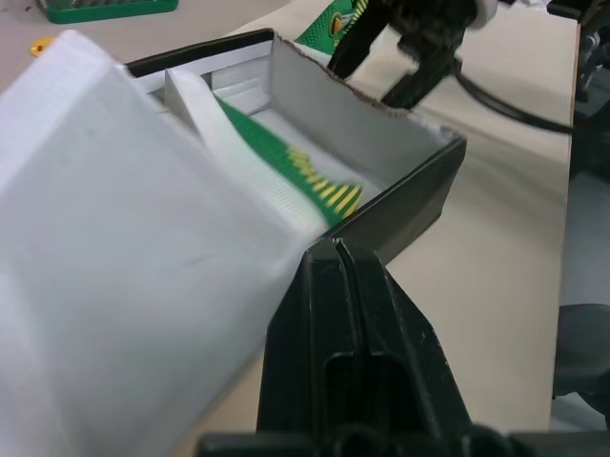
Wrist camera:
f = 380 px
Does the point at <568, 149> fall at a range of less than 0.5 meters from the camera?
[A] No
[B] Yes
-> [B]
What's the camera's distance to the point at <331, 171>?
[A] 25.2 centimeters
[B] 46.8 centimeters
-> [A]
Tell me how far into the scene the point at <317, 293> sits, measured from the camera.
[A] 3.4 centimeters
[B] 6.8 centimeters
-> [B]
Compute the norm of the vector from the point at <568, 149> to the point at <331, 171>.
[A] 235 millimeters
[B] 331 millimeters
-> [A]
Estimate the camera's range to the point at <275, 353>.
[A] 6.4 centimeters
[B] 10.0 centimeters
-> [A]
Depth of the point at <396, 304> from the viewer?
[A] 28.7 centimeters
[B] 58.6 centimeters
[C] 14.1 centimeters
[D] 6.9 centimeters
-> [D]
